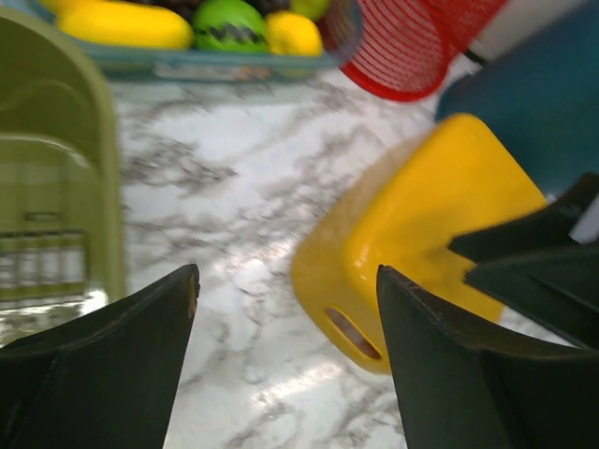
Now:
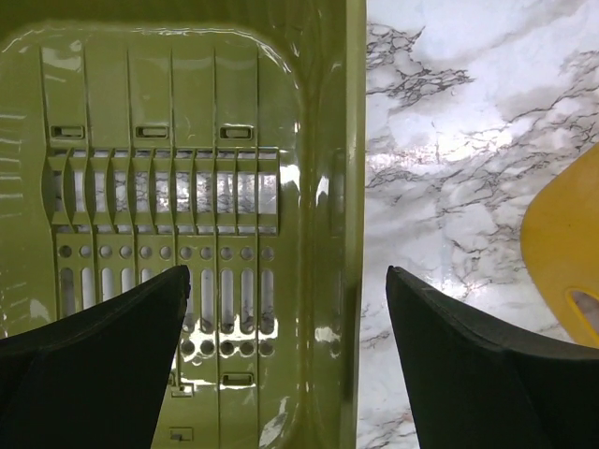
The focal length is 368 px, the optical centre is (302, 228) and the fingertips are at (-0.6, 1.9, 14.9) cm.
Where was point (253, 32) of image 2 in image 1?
[59, 140]
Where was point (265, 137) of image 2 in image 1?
[70, 219]
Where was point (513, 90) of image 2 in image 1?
[266, 180]
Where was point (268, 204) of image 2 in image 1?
[74, 274]
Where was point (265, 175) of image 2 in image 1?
[73, 248]
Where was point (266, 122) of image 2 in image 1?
[71, 207]
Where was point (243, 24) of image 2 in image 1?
[51, 133]
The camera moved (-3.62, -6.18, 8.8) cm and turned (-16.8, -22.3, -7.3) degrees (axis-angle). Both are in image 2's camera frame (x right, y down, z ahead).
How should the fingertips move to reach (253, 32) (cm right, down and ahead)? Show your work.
Same point in image 1: (59, 140)
Lens distortion: small, but there's too little parallax to triangulate reliably
Depth by eye ≈ 27.1 cm
Right of the camera ≈ -3.6 cm
Down from the camera ≈ -14.7 cm
From the fingertips = (right, down, depth) − fingertips = (-3.6, -14.7, 27.1) − (-0.6, 1.9, 14.9) = (-3.0, -16.6, 12.2) cm
If I closed now, would that point be between the fingertips? no
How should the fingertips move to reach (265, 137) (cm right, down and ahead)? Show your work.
Same point in image 1: (70, 219)
Lens distortion: small
With the camera's turn undone = (70, 219) rotated by (16.8, 22.3, 7.3) degrees = (240, 97)
Disparity in y = 97 − 137 = -40 px
Pixels from centre = 97 − 228 = -131 px
Depth = (focal length × move down − pixels from centre × move ahead) / disparity = (368 × (-6.18) − (-131) × 8.8) / (-40) = (-2274.24 − (-1152.8)) / (-40) = -1121.44 / (-40) = 28.0 cm
Right of the camera = (x − centre x) × depth / focal length = (265 − 302) × 28.0 / 368 = -2.8 cm
Down from the camera = (y − centre y) × depth / focal length = (137 − 228) × 28.0 / 368 = -6.9 cm
From the fingertips = (right, down, depth) − fingertips = (-2.8, -6.9, 28.0) − (-0.6, 1.9, 14.9) = (-2.2, -8.8, 13.1) cm
If I closed now, would that point be between the fingertips? no
